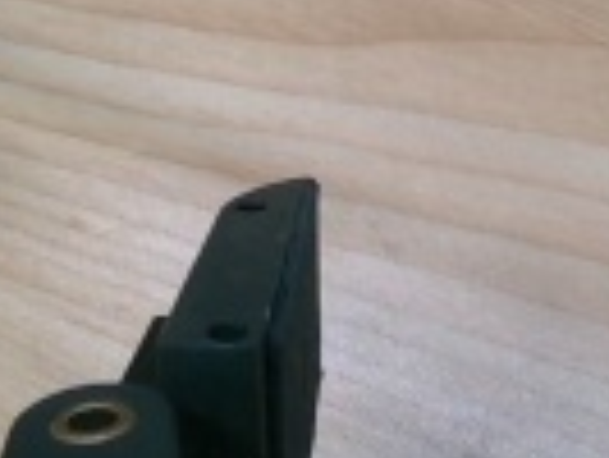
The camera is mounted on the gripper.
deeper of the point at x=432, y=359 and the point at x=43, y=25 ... the point at x=43, y=25
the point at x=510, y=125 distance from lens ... 15.9cm
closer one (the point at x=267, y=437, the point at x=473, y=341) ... the point at x=267, y=437
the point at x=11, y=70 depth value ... 17.3cm
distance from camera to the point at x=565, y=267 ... 14.2cm
